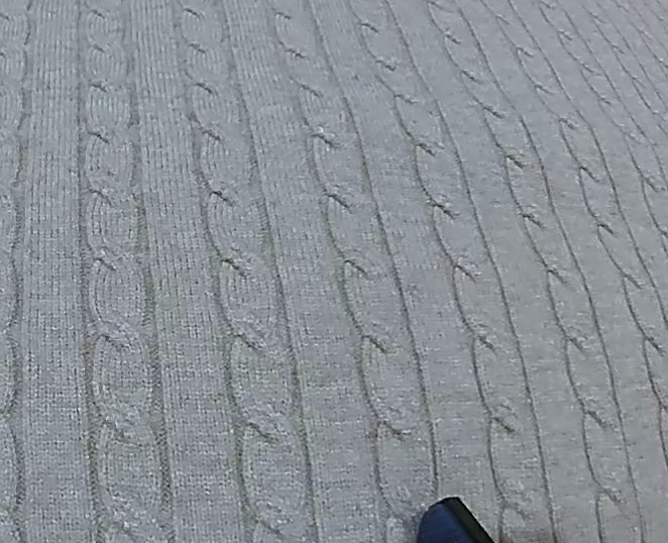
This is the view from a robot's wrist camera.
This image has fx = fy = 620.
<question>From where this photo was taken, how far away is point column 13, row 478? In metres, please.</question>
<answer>0.101 m</answer>
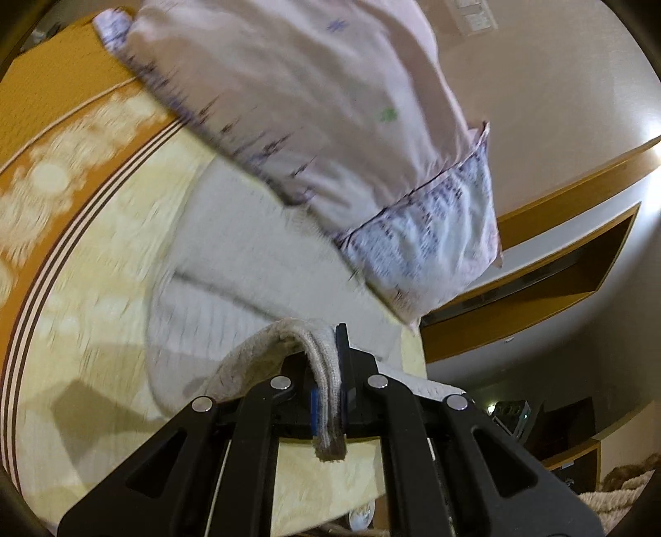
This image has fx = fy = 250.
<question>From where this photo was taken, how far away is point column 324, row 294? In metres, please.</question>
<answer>0.381 m</answer>
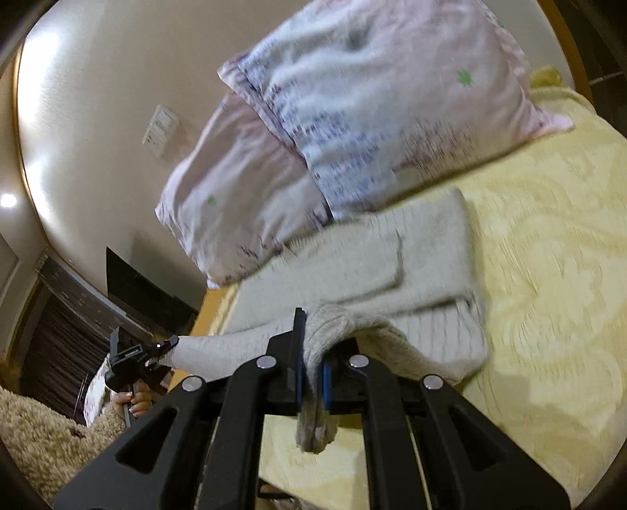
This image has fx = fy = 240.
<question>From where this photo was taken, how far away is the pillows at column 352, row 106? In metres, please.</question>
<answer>0.288 m</answer>
